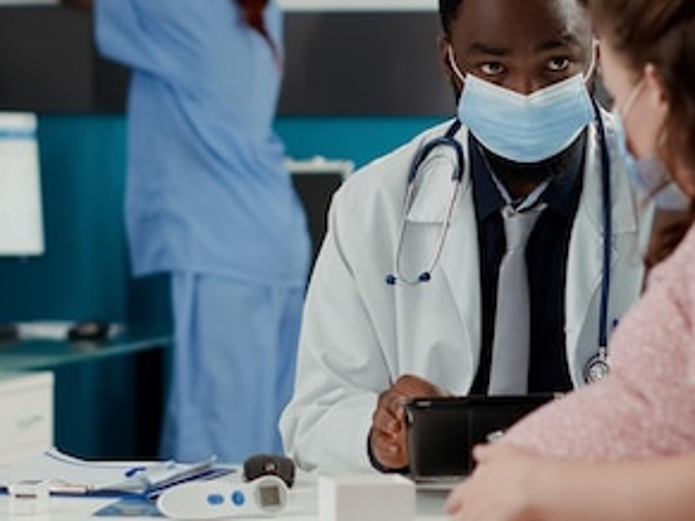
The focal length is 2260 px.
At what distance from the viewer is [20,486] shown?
86.6 inches

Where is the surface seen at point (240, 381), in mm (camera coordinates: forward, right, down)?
(4830, -229, 257)

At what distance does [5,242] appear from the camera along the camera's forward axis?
5085 millimetres

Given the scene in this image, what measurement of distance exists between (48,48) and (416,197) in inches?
114

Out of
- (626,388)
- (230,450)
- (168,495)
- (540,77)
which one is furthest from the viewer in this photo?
(230,450)

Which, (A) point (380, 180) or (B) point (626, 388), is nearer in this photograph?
(B) point (626, 388)

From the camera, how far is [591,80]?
2.57 m

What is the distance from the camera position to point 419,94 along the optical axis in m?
5.33

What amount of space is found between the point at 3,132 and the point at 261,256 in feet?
2.29

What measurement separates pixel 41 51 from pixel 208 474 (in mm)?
3147

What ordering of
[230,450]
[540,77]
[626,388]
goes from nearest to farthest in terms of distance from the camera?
1. [626,388]
2. [540,77]
3. [230,450]

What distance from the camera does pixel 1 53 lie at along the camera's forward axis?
212 inches

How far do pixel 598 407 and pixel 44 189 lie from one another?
3.90 m

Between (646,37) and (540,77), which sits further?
(540,77)

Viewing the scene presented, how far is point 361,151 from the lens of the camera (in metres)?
5.41

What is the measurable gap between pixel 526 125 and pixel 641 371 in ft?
2.85

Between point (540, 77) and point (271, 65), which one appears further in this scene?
point (271, 65)

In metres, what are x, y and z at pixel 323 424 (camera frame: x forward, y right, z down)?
(2.49, -0.03, 0.18)

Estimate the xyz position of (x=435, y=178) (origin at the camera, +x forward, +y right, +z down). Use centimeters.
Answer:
(261, 10, -10)

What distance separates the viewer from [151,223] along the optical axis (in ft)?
16.2

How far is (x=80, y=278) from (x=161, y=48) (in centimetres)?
78

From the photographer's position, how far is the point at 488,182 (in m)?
2.58

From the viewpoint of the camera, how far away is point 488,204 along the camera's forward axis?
2.57 m
